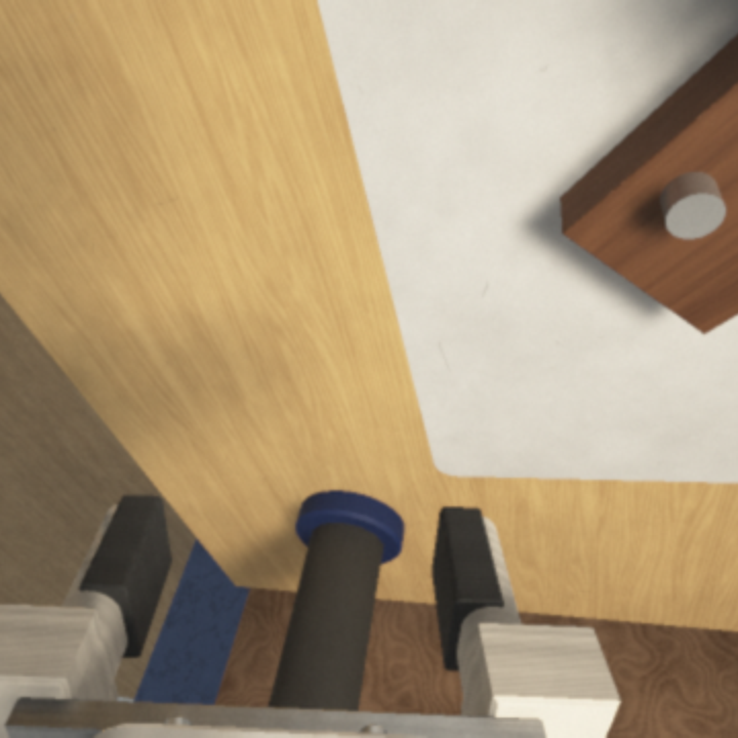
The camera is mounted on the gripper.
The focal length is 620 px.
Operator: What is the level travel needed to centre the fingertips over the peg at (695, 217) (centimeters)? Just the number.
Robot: 11.5
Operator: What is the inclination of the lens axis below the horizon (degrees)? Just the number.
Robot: 42
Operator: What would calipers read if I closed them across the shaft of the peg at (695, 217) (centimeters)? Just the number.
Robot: 1.9
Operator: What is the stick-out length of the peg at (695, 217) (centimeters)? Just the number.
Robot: 1.5
